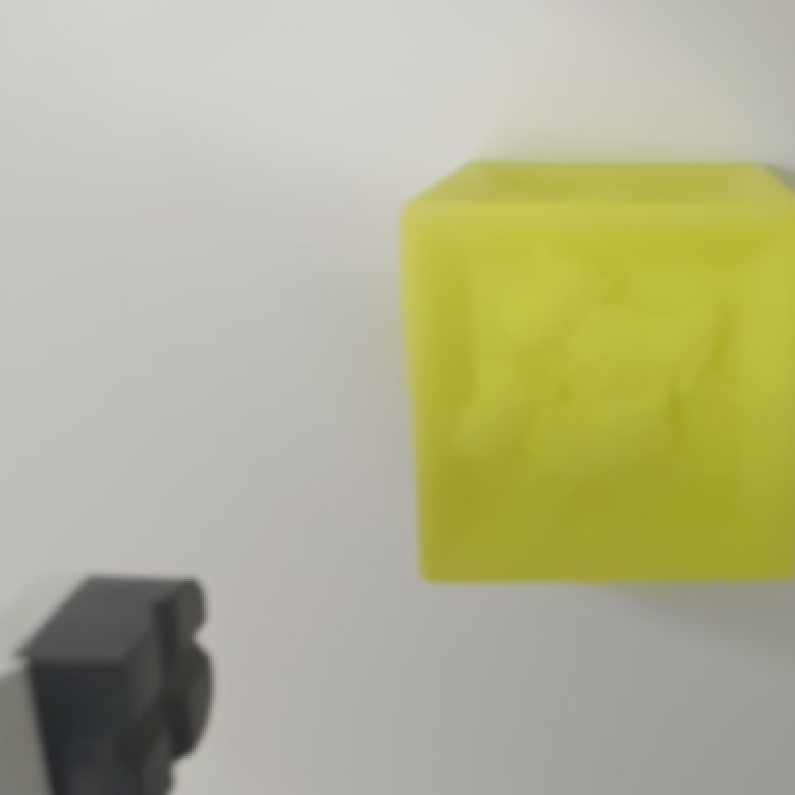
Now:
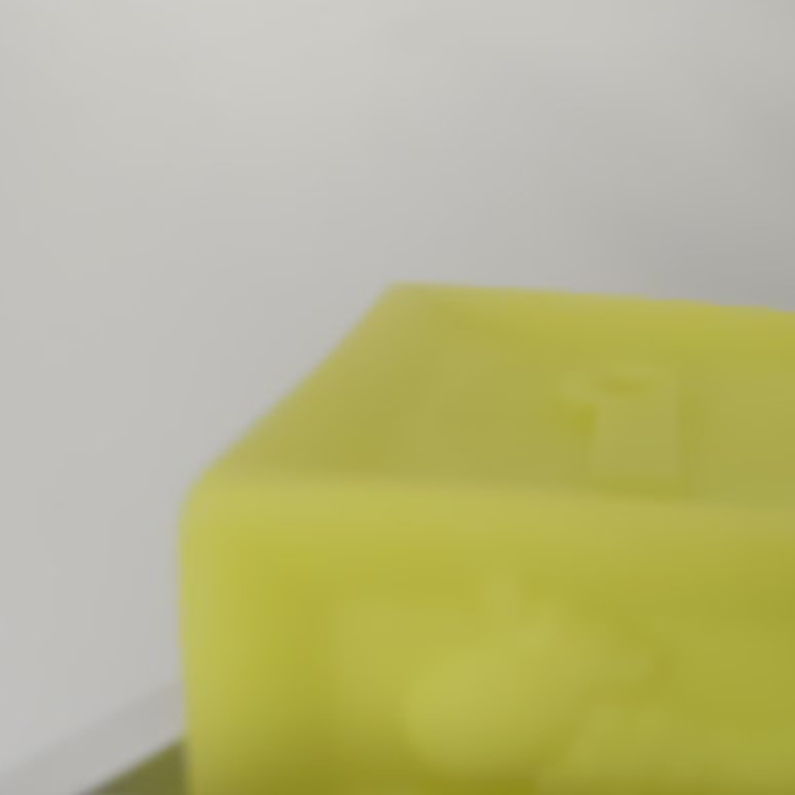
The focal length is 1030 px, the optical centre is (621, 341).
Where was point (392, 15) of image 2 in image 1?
out of view
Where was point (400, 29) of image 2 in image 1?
[203, 9]
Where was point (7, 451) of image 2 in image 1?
out of view
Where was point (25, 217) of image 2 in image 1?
out of view
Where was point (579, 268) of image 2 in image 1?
hidden
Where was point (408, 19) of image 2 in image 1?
out of view
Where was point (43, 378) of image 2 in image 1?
out of view
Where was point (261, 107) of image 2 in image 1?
out of view
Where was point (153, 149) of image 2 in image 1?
out of view
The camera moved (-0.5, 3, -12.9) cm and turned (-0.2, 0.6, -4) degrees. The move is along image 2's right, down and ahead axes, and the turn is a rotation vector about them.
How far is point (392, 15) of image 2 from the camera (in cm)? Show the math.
Match in image 1: out of view, so can't triangulate
Depth by eye: about 30.9 cm
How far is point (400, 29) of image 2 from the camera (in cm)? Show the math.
Match in image 1: (203, 9)
Lens distortion: small
Corrected for the turn = (203, 9) rotated by (0.2, -0.6, 4) degrees = (214, -25)
Disparity in x = 214 - 400 = -186 px
Pixels from centre = 214 - 621 = -407 px
Depth = (focal length * move right - pixels from centre * move ahead) / disparity = (1030 * (-0.5) - (-407) * (-12.9)) / (-186) = (-515 - 5250.3) / (-186) = -5765.3 / (-186) = 31.0 cm
